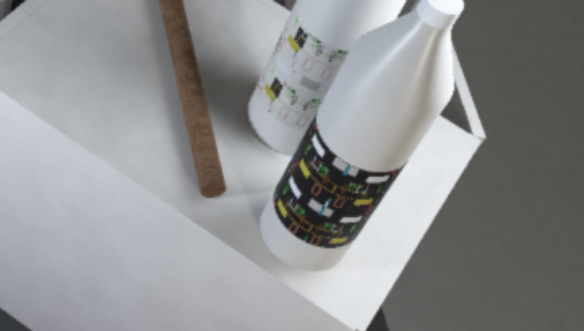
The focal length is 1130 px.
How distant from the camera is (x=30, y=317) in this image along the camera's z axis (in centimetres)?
130.0

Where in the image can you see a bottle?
[339,10]

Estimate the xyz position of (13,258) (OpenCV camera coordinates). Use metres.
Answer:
(-0.310, 0.104, 1.241)

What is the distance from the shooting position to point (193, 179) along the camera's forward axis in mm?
1084

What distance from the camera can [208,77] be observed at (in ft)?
3.85

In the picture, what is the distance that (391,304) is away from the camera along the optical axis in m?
2.74

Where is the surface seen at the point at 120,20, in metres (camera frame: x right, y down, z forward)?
(-0.179, -0.153, 1.183)

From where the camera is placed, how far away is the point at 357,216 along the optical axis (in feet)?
3.29

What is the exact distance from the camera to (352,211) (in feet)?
3.26

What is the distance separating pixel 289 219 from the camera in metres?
1.02

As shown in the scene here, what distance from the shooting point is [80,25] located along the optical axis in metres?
1.16
